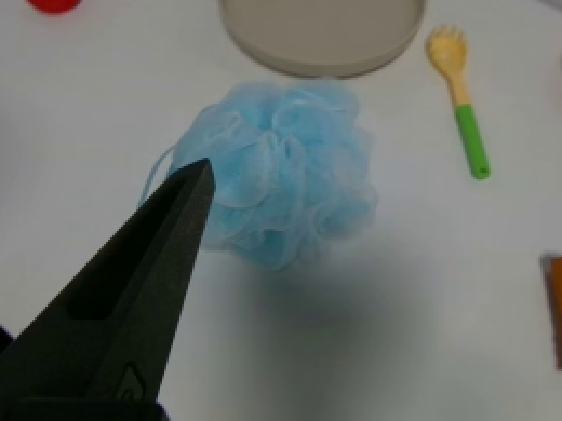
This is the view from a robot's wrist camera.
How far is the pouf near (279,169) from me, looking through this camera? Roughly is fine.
about 30 cm

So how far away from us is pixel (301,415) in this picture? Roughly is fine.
about 33 cm

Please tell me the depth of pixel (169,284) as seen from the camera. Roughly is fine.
about 10 cm

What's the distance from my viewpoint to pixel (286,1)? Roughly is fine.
about 51 cm

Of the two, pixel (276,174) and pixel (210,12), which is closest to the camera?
pixel (276,174)

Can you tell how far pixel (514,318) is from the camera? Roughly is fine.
about 34 cm

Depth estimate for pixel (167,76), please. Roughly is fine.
about 47 cm

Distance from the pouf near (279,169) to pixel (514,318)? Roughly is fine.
about 21 cm

